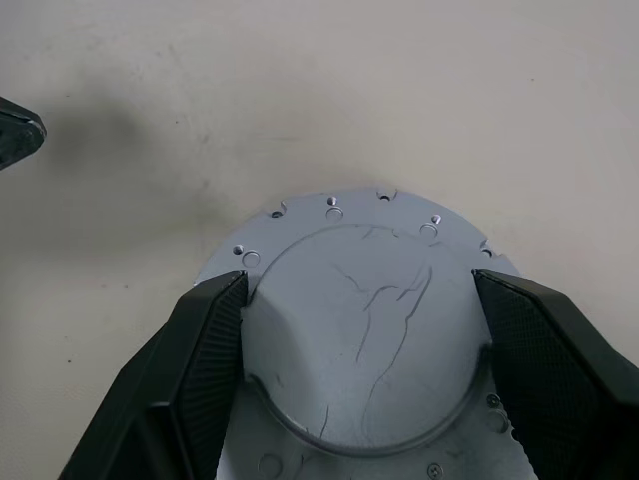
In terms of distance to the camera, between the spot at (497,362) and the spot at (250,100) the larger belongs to the spot at (250,100).
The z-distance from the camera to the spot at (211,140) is 16.6 centimeters.
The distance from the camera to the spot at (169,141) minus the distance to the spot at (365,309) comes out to 7.5 centimeters.
